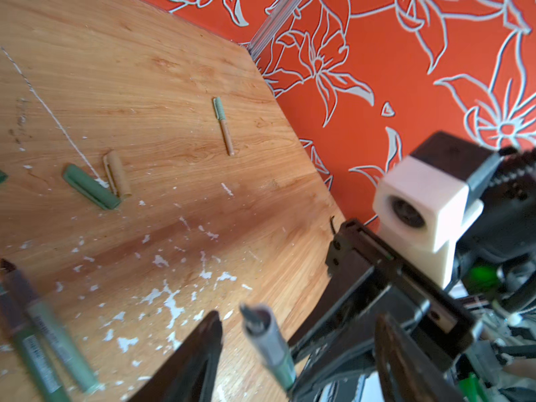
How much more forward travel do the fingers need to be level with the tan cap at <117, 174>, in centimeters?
19.0
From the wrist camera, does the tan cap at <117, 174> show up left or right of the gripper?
left
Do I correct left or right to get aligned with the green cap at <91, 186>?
left
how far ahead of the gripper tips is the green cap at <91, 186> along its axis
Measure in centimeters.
15.8
